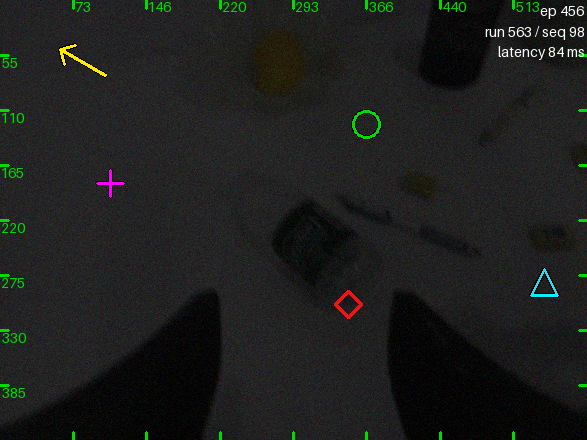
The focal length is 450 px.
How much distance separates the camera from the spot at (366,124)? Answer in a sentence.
It's roughly 53.5 cm from the lens.
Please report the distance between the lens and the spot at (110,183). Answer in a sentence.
It's about 48.3 cm away.
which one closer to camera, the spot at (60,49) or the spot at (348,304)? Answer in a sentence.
Pretty sure it's the spot at (348,304).
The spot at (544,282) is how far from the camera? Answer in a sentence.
Its depth is about 39.1 cm.
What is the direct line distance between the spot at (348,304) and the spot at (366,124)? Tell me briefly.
Approximately 24.0 cm.
